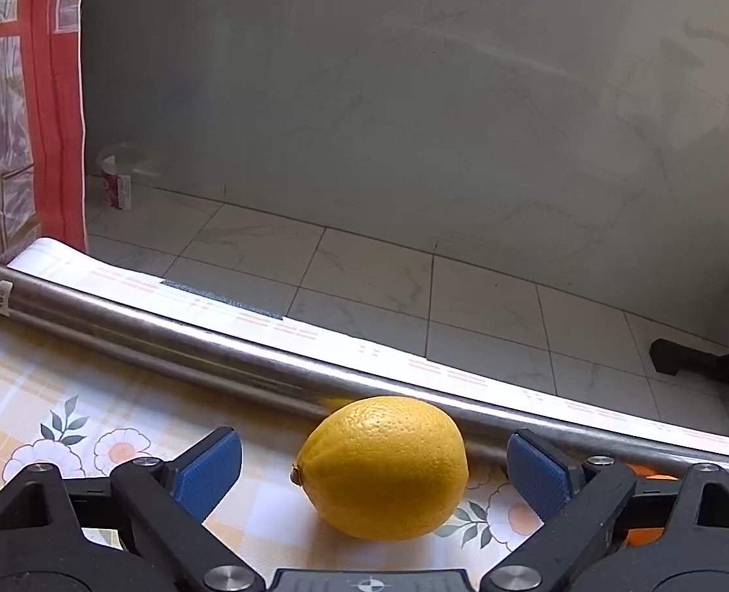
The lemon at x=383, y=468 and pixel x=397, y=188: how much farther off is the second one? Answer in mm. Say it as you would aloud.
one thousand twenty-six millimetres
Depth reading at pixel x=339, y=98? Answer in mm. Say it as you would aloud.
one thousand sixty-seven millimetres
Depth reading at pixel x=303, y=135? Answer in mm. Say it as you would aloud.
one thousand one hundred forty-two millimetres
